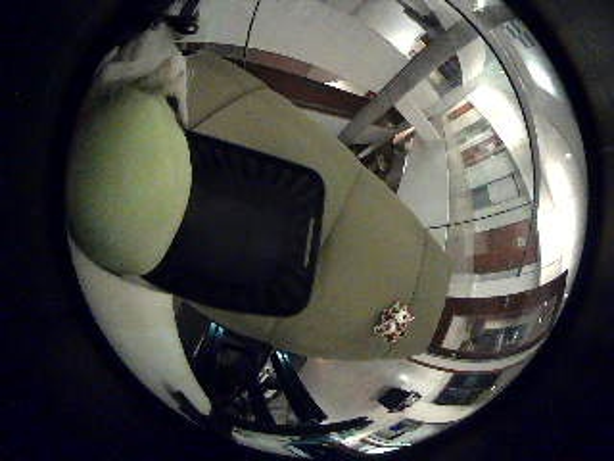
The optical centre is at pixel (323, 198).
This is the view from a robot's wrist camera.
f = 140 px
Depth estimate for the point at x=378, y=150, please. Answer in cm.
642.4
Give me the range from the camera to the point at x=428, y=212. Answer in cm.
251.7
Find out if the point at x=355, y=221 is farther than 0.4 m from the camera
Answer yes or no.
yes
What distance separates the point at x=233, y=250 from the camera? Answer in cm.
30.7
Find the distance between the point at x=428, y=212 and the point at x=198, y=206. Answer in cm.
333.4
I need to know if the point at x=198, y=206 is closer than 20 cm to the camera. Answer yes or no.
no
